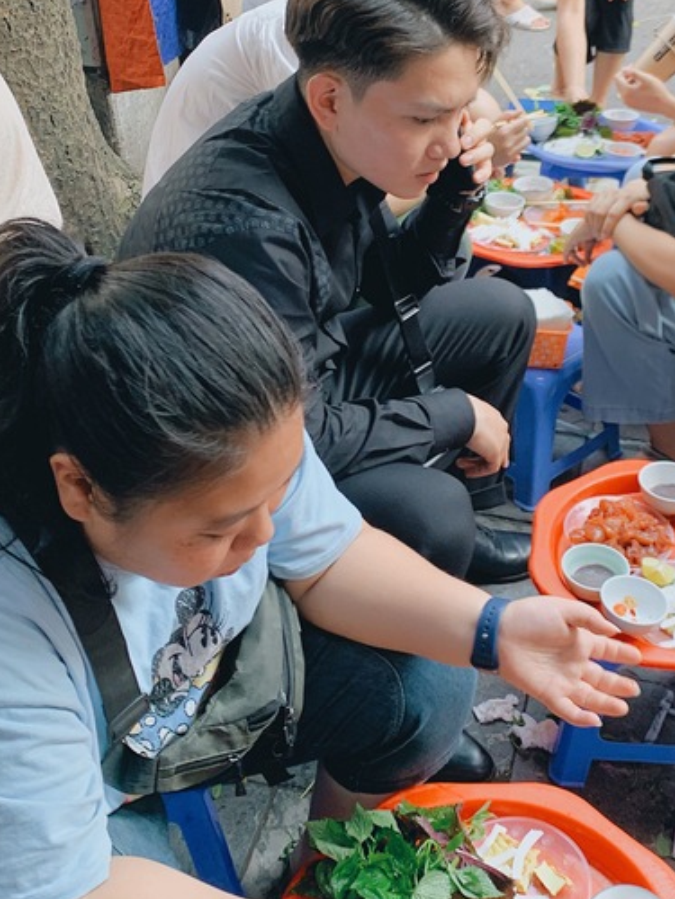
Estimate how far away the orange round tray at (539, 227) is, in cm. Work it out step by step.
Edges: (475, 220), (581, 220)
Actual size ≈ 33.5 cm
Size in pixels = 581 − 475 = 106 px
Focal length ≈ 1130 px
Distance from the camera = focal length × actual size ÷ size in pixels = 1130 × 33.5 ÷ 106 = 357.1 cm
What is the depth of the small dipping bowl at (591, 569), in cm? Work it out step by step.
Edges: (569, 590), (616, 550)
Actual size ≈ 14.0 cm
Size in pixels = √((616 − 569)² + (590 − 550)²) = 62 px
Distance from the camera = focal length × actual size ÷ size in pixels = 1130 × 14.0 ÷ 62 = 255.2 cm
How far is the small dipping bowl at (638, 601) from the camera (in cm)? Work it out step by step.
Edges: (600, 604), (667, 604)
Actual size ≈ 14.5 cm
Size in pixels = 667 − 600 = 67 px
Distance from the camera = focal length × actual size ÷ size in pixels = 1130 × 14.5 ÷ 67 = 244.6 cm
